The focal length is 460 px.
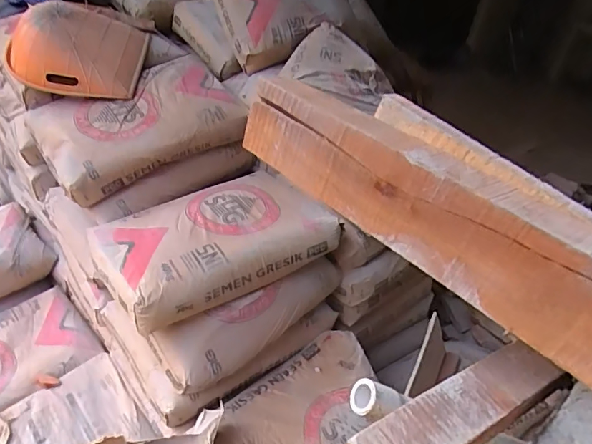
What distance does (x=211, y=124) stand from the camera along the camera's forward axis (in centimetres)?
140.4

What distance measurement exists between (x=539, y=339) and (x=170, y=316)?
2.916ft

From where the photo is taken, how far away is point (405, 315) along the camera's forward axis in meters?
1.820

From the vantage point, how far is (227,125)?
4.660 feet

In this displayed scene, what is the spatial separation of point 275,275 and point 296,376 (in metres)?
0.310

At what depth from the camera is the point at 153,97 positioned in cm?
137.7

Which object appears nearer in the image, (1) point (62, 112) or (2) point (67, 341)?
(1) point (62, 112)

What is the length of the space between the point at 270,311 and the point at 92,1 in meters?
1.347

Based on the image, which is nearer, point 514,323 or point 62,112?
point 514,323

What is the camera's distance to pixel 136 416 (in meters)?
1.275

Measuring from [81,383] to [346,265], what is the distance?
89.8 centimetres

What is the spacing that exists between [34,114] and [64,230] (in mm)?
373

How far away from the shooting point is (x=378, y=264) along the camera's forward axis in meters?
1.495

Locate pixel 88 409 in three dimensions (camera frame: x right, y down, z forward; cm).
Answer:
(-60.9, 55.1, 131.1)

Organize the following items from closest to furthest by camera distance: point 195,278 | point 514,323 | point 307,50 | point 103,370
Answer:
point 514,323, point 195,278, point 103,370, point 307,50

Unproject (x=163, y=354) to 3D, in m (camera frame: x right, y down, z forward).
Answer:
(-0.319, 0.321, 1.096)

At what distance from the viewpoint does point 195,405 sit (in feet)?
3.763

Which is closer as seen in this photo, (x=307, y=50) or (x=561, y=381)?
(x=561, y=381)

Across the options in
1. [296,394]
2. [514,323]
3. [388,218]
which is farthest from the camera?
[296,394]

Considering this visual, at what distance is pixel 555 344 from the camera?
242 mm

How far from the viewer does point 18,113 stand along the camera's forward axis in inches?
54.51

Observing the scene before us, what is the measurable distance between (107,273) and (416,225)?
0.970 m

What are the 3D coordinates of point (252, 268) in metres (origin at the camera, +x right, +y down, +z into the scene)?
(-0.107, 0.114, 1.125)
